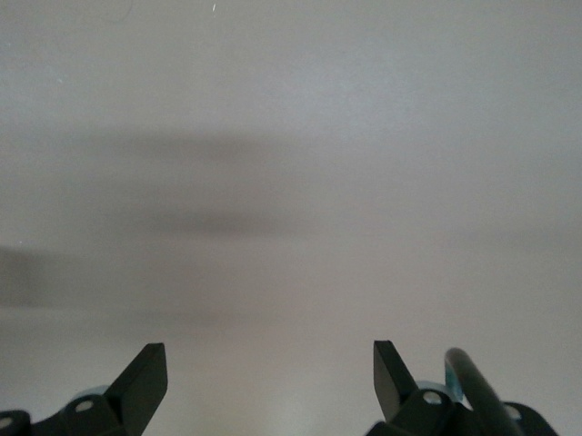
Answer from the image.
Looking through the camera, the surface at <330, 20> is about 40.6 centimetres away.
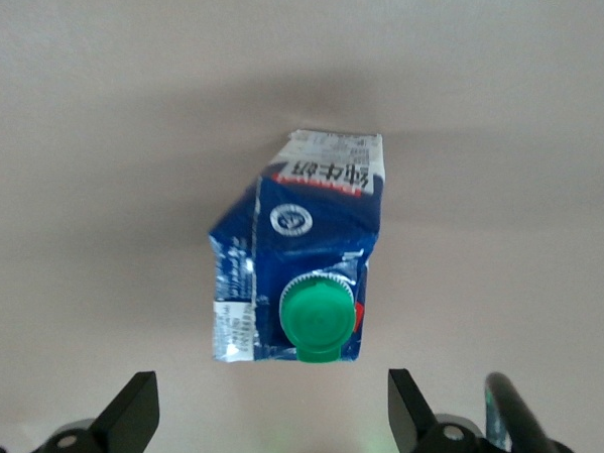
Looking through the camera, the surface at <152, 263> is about 41.2 centimetres away.
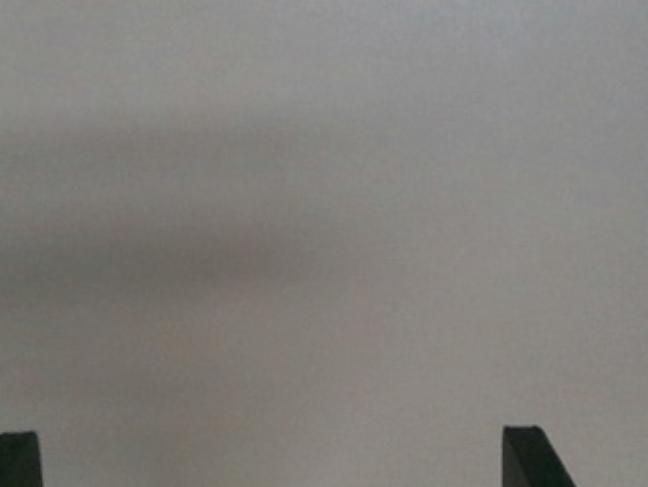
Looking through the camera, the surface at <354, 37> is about 57.4 centimetres away.
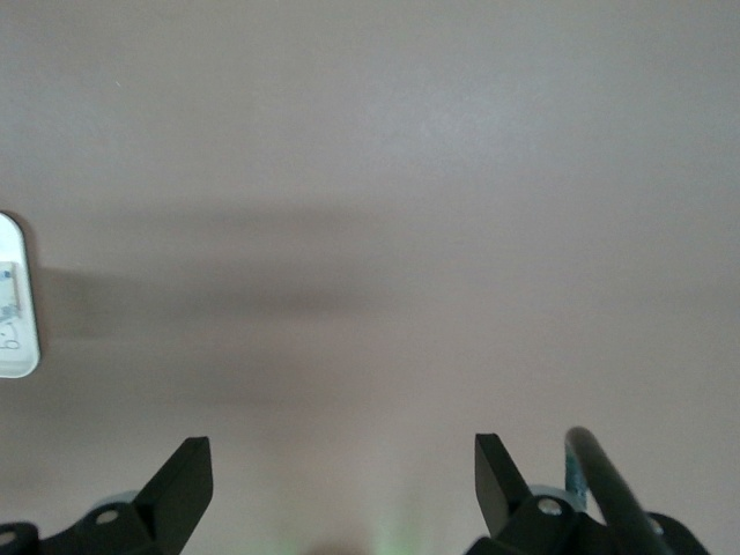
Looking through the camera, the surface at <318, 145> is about 51.8 centimetres away.
